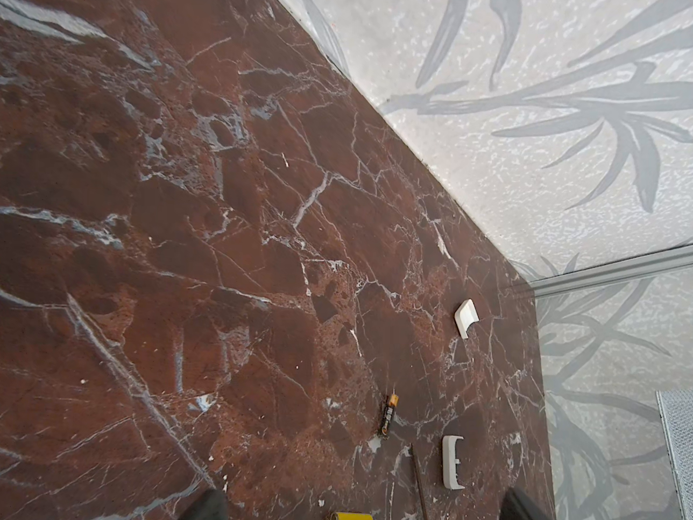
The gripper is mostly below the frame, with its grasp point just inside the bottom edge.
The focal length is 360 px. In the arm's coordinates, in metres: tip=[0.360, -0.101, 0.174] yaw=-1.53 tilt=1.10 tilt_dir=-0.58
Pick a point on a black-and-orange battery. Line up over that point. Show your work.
Black-and-orange battery: at (392, 400)
Spot straight below the gripper: (130, 479)
Gap right in the picture: about 0.225 m
Gap up in the picture: about 0.054 m
Picture right, in the arm's axes = (cos(yaw), sin(yaw)) = (cos(-1.53), sin(-1.53)) = (0.041, -0.999)
Picture up, in the arm's axes = (-sin(yaw), cos(yaw)) = (0.999, 0.041)
Move = gap right * picture right + gap up * picture up = 0.225 * (0.041, -0.999) + 0.054 * (0.999, 0.041) = (0.063, -0.223) m
Goal = tip + move = (0.360, -0.101) + (0.063, -0.223) = (0.423, -0.324) m
Distance to move = sqrt(0.063^2 + (-0.223)^2) = 0.232 m
Lined up before the move (within 0.02 m)? 0.232 >= 0.02, so no
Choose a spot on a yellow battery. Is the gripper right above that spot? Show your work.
Yellow battery: at (342, 519)
Spot straight below the gripper: (130, 479)
Gap right in the picture: about 0.157 m
Gap up in the picture: about -0.037 m
Picture right, in the arm's axes = (cos(yaw), sin(yaw)) = (cos(-1.53), sin(-1.53)) = (0.041, -0.999)
Picture up, in the arm's axes = (-sin(yaw), cos(yaw)) = (0.999, 0.041)
Move = gap right * picture right + gap up * picture up = 0.157 * (0.041, -0.999) + (-0.037) * (0.999, 0.041) = (-0.031, -0.158) m
Goal = tip + move = (0.360, -0.101) + (-0.031, -0.158) = (0.329, -0.259) m
Distance to move = sqrt((-0.031)^2 + (-0.158)^2) = 0.161 m
Lined up (within 0.02 m)? 0.161 >= 0.02, so no
